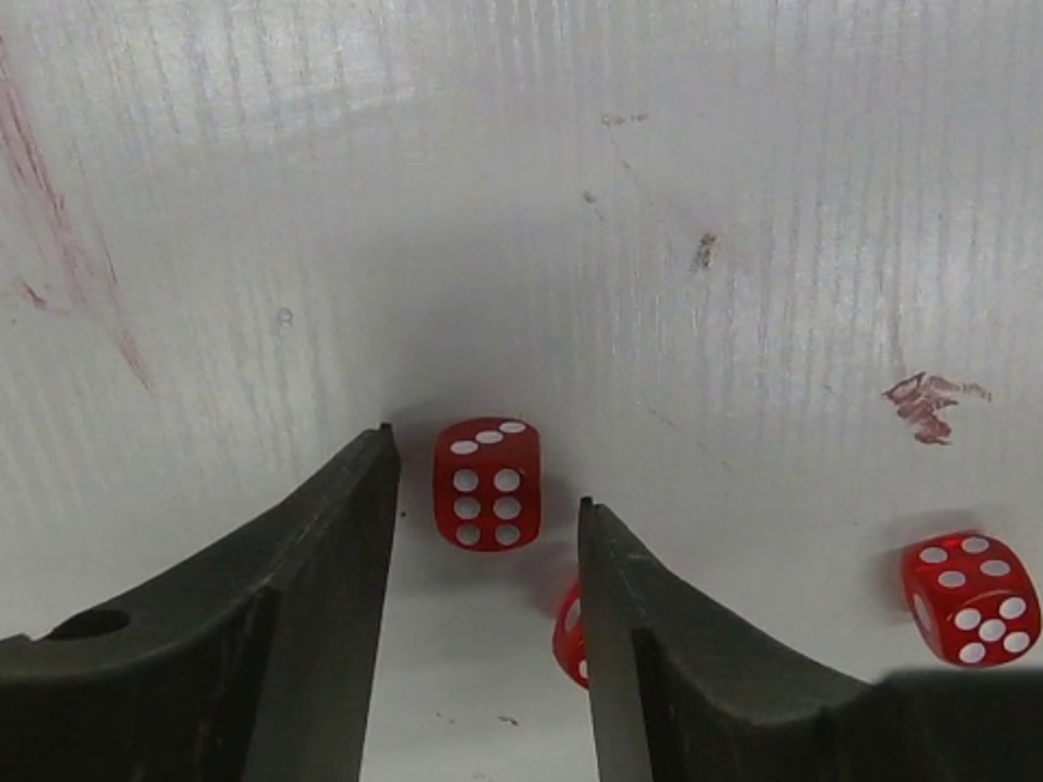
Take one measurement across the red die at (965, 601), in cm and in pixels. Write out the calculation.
Physical span ≈ 1.9 cm
Edge pixels: (917, 618), (1028, 581)
Apparent span = √((1028 − 917)² + (618 − 581)²) = 117 px
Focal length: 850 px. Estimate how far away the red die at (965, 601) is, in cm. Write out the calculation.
Depth = focal length × physical span ÷ apparent span = 850 × 1.9 ÷ 117 = 13.8 cm
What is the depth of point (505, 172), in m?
0.133
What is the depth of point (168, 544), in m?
0.162
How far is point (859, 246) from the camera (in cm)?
13.7
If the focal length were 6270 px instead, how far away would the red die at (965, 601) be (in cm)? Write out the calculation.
Depth = focal length × physical span ÷ apparent span = 6270 × 1.9 ÷ 117 = 101.8 cm
